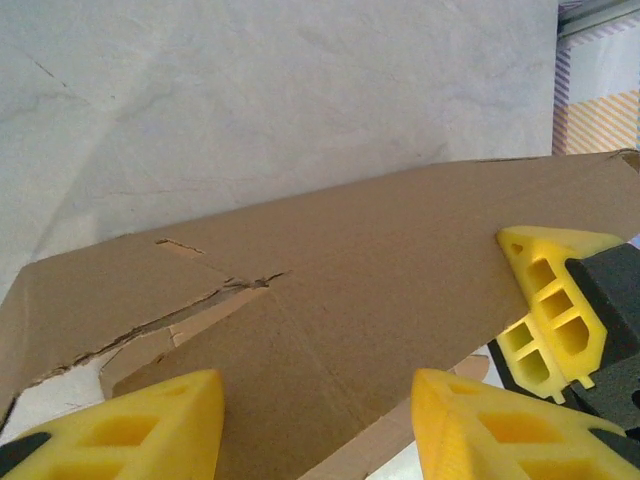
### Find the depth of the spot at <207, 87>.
The camera is 267 millimeters from the spot at <207, 87>.

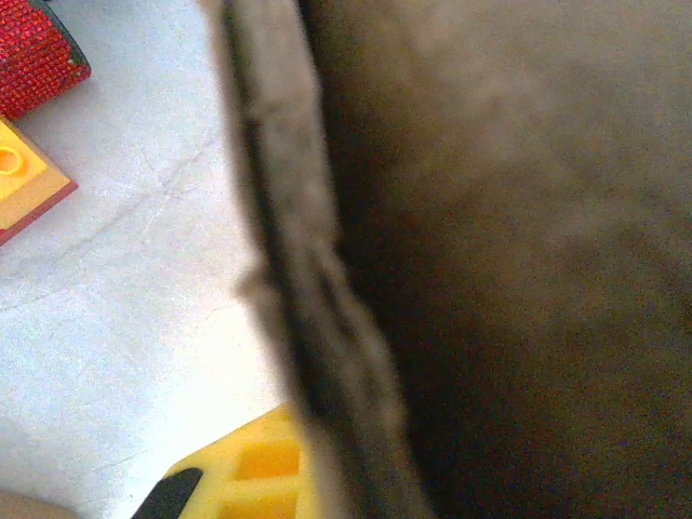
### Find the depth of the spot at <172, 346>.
The camera is 219 millimeters from the spot at <172, 346>.

